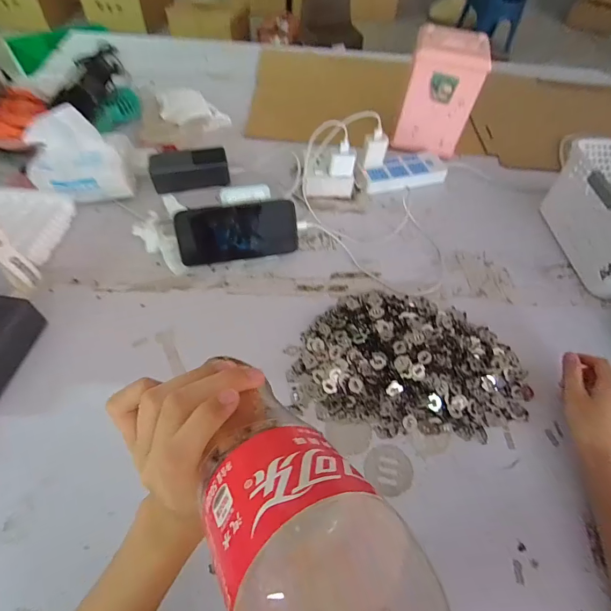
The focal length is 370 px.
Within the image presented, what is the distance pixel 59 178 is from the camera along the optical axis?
55.9cm

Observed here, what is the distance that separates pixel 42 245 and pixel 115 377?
0.810 feet

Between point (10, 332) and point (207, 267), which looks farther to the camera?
point (207, 267)

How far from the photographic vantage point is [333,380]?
0.459 meters

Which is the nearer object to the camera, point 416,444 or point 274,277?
point 416,444

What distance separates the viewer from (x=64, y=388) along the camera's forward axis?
0.434 metres

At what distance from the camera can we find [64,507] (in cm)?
37.7

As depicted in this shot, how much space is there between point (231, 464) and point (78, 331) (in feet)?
1.422

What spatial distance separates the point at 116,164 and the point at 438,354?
0.553 metres

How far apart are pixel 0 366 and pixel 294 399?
341 mm

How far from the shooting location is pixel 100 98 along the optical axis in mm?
695

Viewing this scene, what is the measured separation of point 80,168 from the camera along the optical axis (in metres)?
0.551

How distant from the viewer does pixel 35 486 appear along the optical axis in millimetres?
381

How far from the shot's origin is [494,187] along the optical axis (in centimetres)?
69.1

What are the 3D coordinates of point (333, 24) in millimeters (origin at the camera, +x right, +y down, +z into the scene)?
(148, -1507, 1971)

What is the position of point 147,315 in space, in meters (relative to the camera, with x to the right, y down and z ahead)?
(-0.217, 0.014, 0.505)

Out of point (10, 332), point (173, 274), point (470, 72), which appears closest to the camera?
point (10, 332)

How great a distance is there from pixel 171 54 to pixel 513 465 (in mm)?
1120

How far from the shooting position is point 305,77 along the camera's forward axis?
1146 mm

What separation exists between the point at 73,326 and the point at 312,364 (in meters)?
0.318

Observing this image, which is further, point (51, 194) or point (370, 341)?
point (51, 194)

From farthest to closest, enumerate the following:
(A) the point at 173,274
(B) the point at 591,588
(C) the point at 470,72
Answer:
(C) the point at 470,72 → (A) the point at 173,274 → (B) the point at 591,588

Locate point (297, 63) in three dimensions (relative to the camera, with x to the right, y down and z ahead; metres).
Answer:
(-0.026, -0.745, 1.132)
